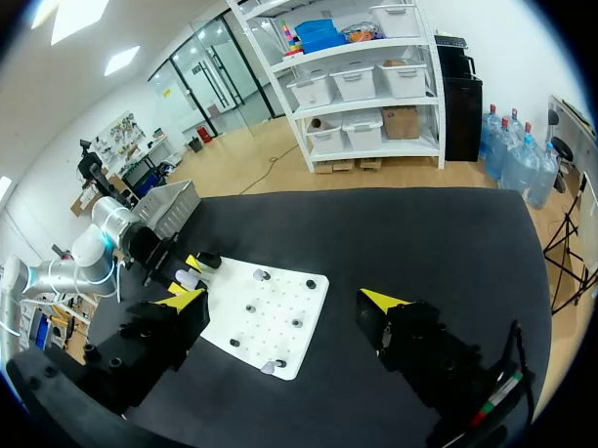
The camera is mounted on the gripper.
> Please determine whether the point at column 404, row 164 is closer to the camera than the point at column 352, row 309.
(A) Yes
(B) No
(B) No
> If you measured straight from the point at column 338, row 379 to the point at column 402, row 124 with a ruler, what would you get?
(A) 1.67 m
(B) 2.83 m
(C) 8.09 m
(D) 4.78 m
(A) 1.67 m
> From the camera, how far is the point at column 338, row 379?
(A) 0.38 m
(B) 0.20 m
(B) 0.20 m
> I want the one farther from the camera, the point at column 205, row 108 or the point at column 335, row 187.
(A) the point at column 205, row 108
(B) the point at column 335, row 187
(A) the point at column 205, row 108
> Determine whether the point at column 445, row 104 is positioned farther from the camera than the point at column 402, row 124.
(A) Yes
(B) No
(B) No
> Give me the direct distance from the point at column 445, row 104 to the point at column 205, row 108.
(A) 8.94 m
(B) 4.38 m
(B) 4.38 m
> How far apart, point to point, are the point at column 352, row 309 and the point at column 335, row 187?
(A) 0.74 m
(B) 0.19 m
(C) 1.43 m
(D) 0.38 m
(C) 1.43 m
